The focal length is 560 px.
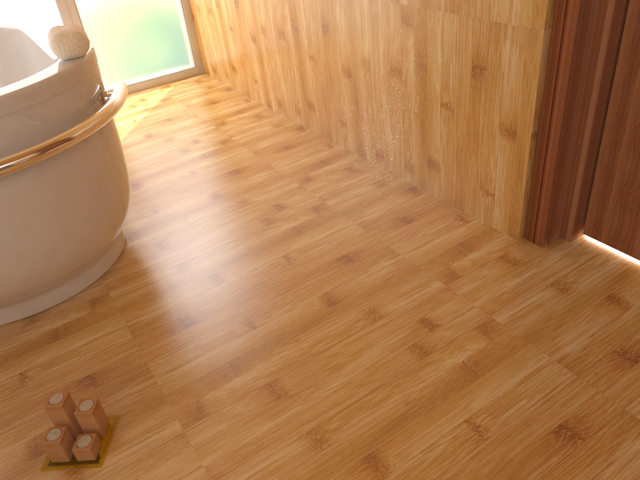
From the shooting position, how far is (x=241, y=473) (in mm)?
1206

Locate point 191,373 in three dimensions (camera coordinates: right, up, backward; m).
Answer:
(-0.34, -0.35, -1.46)

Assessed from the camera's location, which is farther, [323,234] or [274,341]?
[323,234]

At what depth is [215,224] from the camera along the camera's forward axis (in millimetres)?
2072

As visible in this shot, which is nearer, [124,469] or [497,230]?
[124,469]

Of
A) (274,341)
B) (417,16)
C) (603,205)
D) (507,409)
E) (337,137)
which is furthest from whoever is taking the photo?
(337,137)

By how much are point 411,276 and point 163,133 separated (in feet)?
5.62

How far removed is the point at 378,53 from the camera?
2048 mm

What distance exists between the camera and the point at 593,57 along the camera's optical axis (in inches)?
57.9

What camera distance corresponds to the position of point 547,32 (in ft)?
4.75

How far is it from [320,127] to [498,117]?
1104mm

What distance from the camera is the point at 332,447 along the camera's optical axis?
4.06 ft

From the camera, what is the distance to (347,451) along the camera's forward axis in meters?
1.22

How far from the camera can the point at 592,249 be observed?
5.68 feet

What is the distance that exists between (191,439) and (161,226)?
100cm

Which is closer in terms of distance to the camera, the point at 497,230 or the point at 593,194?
the point at 593,194

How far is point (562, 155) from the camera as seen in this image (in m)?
1.60

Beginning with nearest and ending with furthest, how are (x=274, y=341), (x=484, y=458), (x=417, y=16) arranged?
(x=484, y=458)
(x=274, y=341)
(x=417, y=16)

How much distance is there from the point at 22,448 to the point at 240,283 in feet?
2.39

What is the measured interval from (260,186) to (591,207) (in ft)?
4.02

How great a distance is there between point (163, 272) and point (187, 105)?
5.28 ft

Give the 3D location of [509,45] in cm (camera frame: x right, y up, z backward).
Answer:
(52, 54, -154)

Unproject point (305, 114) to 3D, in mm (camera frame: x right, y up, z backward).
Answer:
(-69, 608, -2702)
